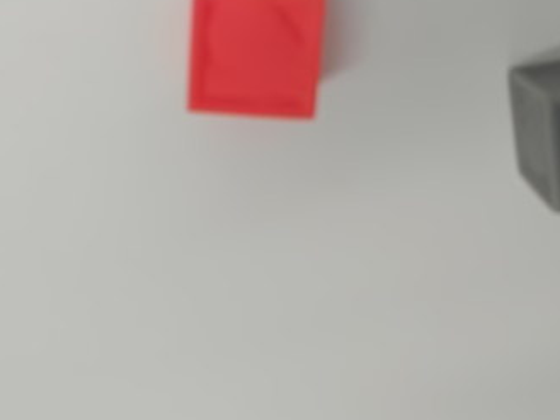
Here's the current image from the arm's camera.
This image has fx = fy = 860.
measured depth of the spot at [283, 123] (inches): 16.4
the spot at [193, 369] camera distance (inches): 18.3
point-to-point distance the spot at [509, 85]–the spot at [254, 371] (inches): 7.8
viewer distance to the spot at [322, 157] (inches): 16.7
